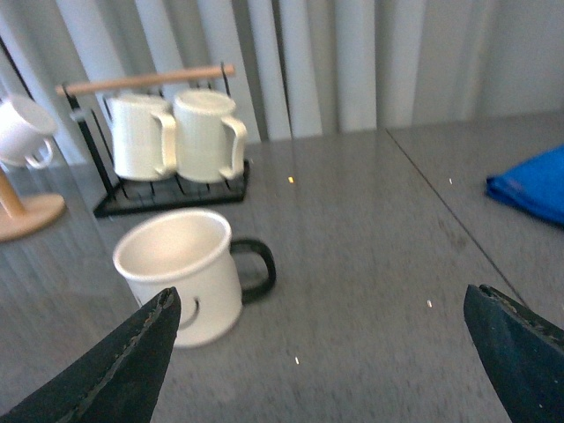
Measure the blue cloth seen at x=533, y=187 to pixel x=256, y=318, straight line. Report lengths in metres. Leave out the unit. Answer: 0.363
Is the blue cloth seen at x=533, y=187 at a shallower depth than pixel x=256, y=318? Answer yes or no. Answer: no
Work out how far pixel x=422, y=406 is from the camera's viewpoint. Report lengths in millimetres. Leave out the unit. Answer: 239
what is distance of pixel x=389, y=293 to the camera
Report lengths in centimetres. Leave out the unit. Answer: 33.0
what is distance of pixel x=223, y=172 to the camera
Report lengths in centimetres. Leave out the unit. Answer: 46.2
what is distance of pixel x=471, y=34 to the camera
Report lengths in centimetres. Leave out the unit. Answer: 64.7
